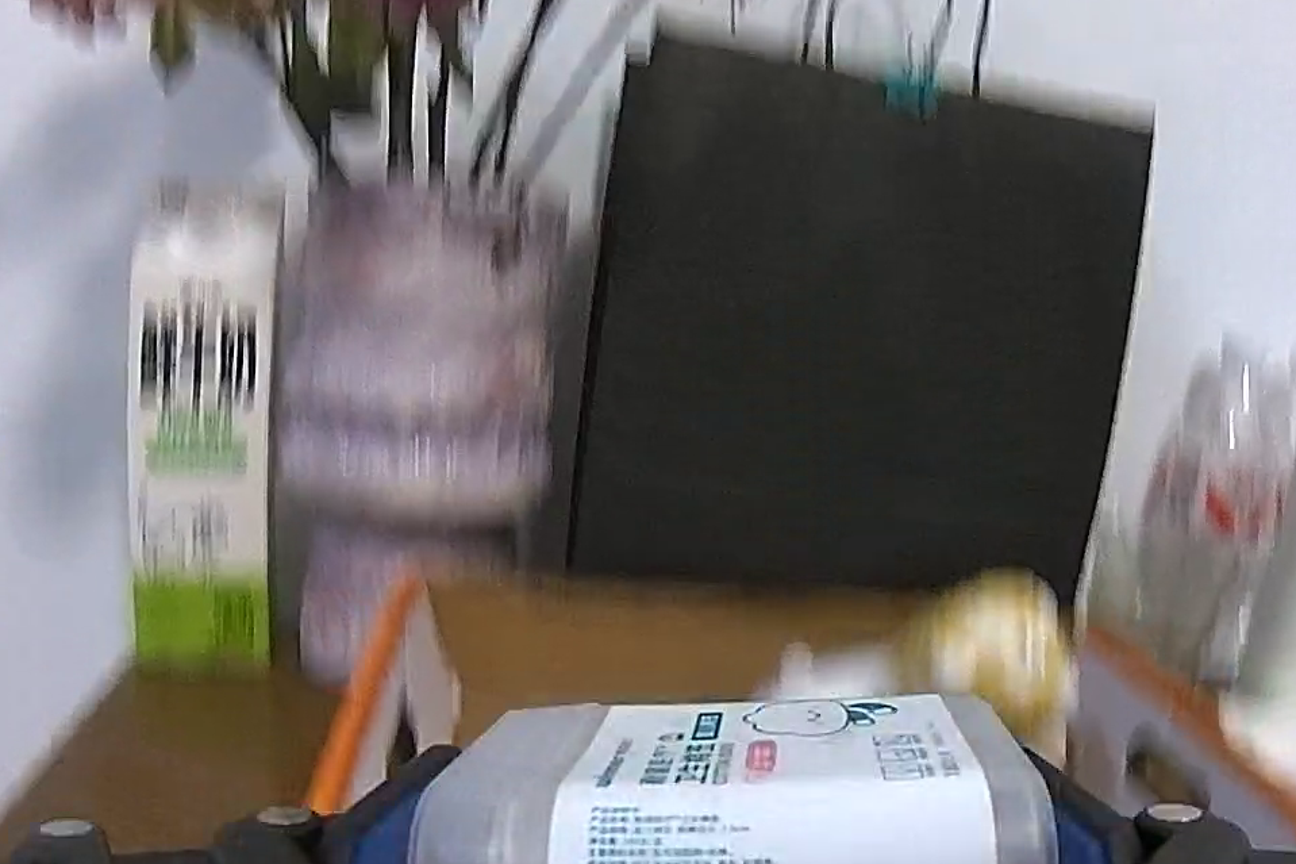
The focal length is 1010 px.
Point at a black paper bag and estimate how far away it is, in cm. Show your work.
Position in the image: (866, 296)
Edges: (826, 584), (889, 87)
Span in the image = √((889 - 826)² + (584 - 87)²) = 501 px
Real span ≈ 24.1 cm
Depth = focal length · real span / span in the image = 1010 · 24.1 / 501 = 48.6 cm
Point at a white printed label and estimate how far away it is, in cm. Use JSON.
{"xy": [739, 859], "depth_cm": 9.7}
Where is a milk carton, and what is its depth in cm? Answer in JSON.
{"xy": [206, 254], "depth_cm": 41.3}
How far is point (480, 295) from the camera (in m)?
0.418
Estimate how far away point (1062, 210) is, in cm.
45.3
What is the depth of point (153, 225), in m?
0.413
